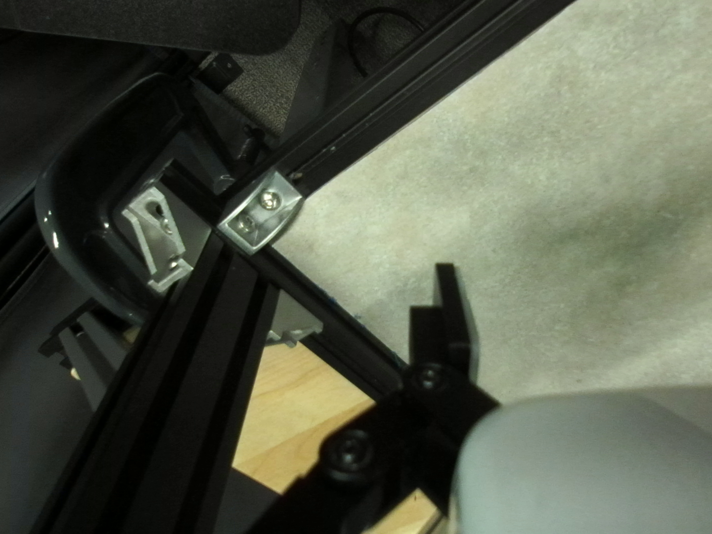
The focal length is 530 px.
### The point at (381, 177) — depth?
224 mm

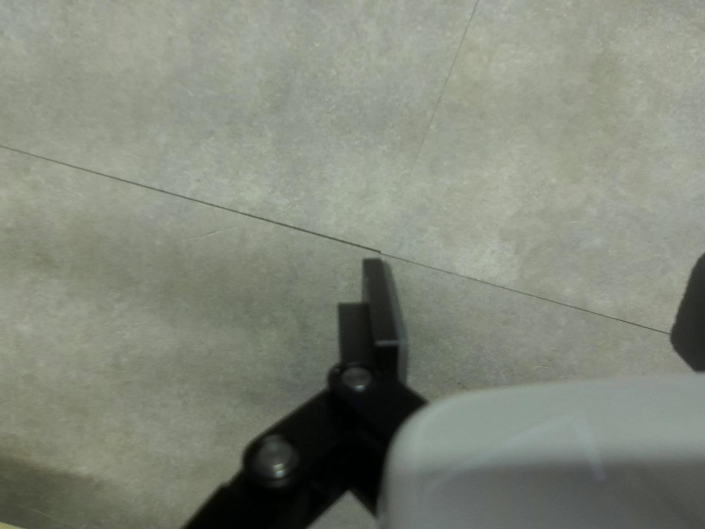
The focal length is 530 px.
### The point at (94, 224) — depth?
261 mm

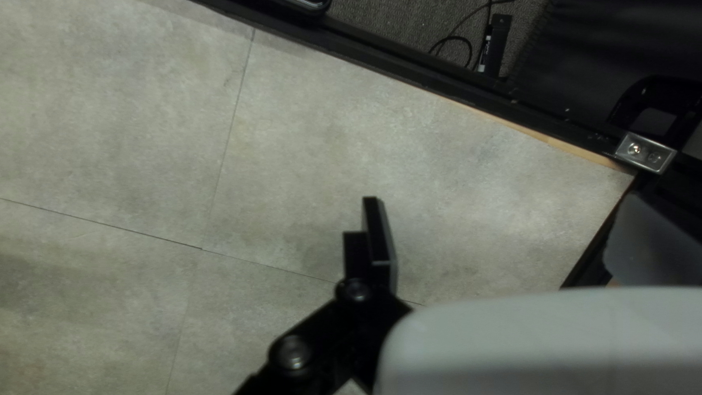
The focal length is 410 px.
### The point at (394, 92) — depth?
280 mm

